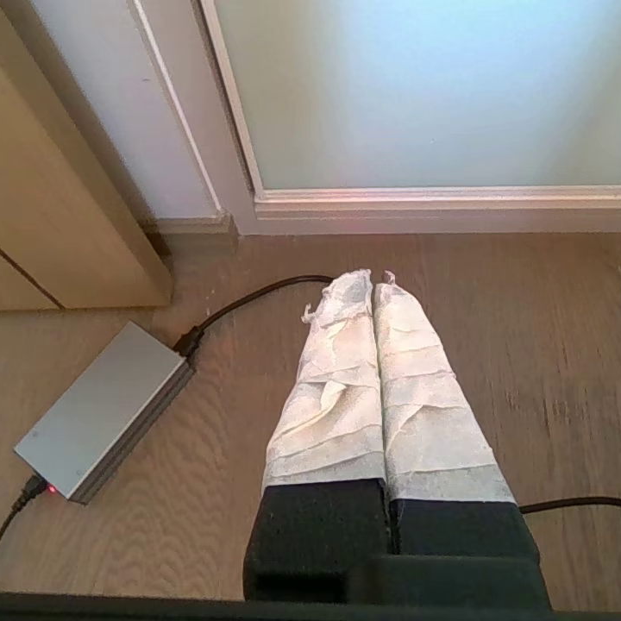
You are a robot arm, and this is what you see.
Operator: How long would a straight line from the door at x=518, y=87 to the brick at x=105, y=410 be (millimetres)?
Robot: around 612 millimetres
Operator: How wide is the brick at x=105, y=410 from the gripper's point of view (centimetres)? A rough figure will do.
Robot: around 11 centimetres
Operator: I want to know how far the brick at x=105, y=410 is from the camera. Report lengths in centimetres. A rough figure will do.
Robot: around 69 centimetres
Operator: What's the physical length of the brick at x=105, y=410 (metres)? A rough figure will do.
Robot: around 0.21 metres
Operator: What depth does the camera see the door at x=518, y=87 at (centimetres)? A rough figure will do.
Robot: around 61 centimetres
